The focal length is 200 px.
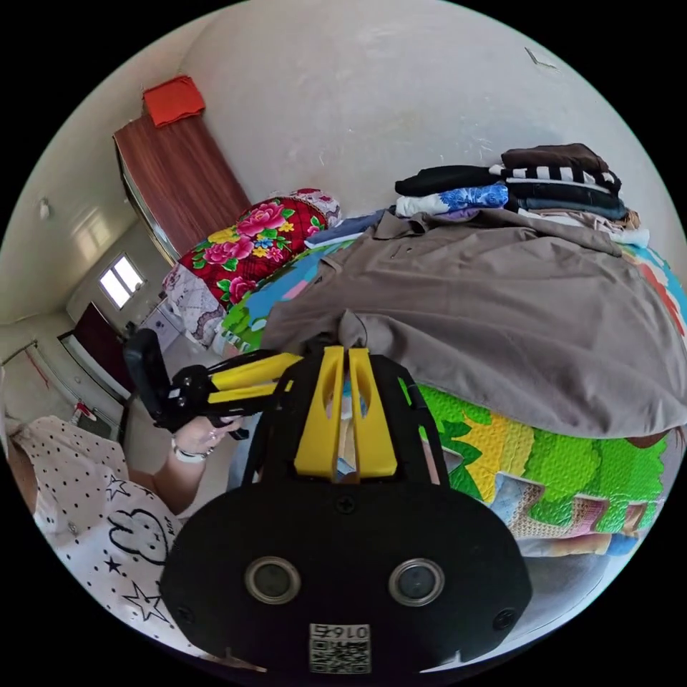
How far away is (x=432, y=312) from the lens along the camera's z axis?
1.120 ft

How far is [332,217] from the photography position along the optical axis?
1.217 m

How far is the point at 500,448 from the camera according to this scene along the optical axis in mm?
167

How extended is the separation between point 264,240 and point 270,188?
937mm

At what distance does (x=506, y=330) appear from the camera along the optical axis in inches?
9.78

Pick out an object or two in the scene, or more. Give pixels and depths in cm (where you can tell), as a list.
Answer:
- shirt [486, 308]: 29.3 cm
- brown wardrobe [179, 186]

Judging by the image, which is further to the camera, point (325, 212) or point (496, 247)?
point (325, 212)

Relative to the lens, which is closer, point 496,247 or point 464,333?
point 464,333

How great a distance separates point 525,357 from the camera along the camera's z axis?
7.96 inches

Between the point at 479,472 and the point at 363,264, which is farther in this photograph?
the point at 363,264

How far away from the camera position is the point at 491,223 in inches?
18.00

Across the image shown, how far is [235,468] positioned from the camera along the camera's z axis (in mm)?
504

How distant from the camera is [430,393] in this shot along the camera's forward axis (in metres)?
0.253

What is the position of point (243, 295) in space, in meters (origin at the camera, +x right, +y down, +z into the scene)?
(-0.506, -0.272, 0.914)

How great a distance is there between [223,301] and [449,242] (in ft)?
3.171

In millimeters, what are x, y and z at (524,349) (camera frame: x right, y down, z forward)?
(247, -1, 212)

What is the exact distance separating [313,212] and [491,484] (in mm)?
1451

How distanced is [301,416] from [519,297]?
40.5cm
